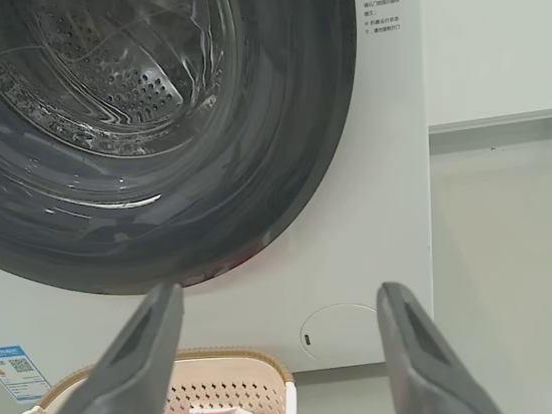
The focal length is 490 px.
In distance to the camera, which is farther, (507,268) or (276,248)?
(507,268)

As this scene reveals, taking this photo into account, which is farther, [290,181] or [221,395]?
[221,395]

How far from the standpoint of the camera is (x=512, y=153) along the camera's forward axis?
1135 millimetres

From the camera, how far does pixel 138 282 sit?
1.716 ft

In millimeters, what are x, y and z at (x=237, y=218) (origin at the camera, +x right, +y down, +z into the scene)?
(-37, 11, 492)

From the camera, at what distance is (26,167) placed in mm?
534

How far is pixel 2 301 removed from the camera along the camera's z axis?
1.982 feet

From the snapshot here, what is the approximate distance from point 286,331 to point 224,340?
0.261 feet

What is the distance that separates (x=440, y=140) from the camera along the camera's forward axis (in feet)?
4.246

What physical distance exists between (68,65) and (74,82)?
0.053 feet

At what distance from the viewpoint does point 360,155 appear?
1.604 ft

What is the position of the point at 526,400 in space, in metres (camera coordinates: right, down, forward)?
(0.306, 0.233, 0.557)

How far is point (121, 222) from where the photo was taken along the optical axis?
0.517m

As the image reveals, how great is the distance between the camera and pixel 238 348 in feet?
1.742

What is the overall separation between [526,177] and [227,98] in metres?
0.799

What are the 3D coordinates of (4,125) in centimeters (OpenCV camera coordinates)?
(-27.8, -8.2, 53.4)

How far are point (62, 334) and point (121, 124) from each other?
11.33 inches

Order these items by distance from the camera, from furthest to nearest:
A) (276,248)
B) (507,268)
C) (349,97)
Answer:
(507,268) → (276,248) → (349,97)

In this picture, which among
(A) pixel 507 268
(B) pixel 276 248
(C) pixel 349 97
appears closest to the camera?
(C) pixel 349 97

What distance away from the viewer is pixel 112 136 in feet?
1.753

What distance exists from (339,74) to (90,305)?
0.395 m

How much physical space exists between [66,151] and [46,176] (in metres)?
0.033

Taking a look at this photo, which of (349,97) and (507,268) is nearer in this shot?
(349,97)
